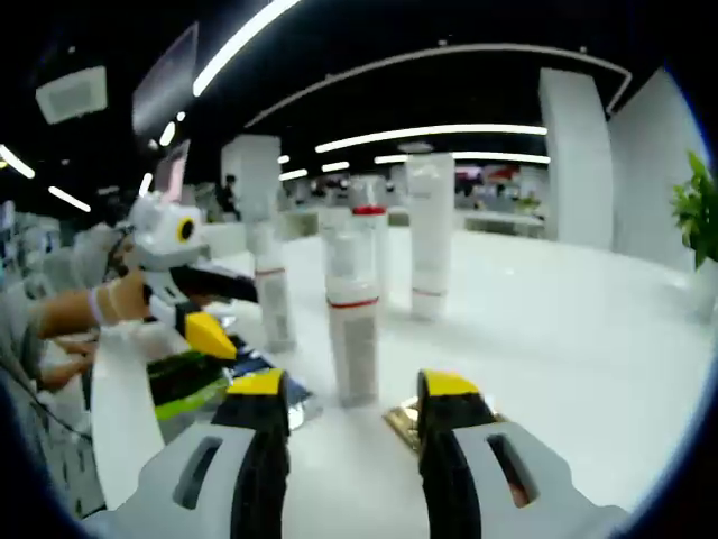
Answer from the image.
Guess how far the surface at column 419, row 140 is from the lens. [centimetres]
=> 467 cm
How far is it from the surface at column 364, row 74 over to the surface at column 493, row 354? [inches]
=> 140 in
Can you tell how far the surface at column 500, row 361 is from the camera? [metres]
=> 0.17 m
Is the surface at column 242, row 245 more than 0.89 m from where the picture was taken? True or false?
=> true
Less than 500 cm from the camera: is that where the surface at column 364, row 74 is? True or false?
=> true
